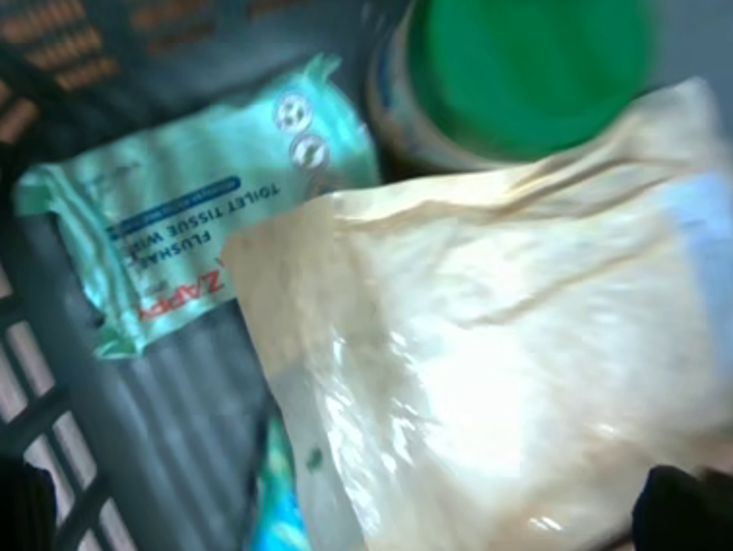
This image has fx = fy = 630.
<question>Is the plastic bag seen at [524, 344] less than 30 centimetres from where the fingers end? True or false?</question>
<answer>true</answer>
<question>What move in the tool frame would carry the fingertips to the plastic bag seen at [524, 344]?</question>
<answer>6.5 centimetres right; 4.5 centimetres down; 11.1 centimetres forward</answer>
